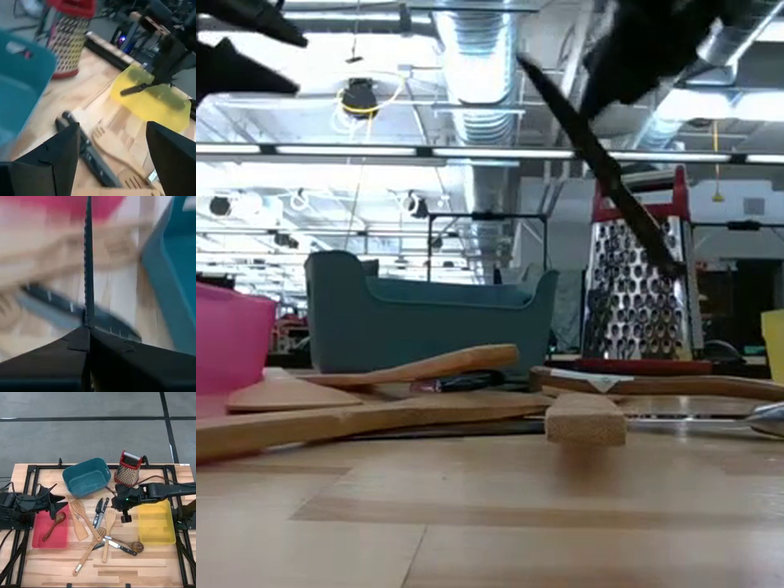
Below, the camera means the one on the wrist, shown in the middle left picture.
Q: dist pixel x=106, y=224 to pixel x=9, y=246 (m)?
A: 0.182
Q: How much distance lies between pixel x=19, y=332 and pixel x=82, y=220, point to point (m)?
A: 0.228
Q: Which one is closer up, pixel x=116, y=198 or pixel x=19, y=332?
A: pixel x=19, y=332
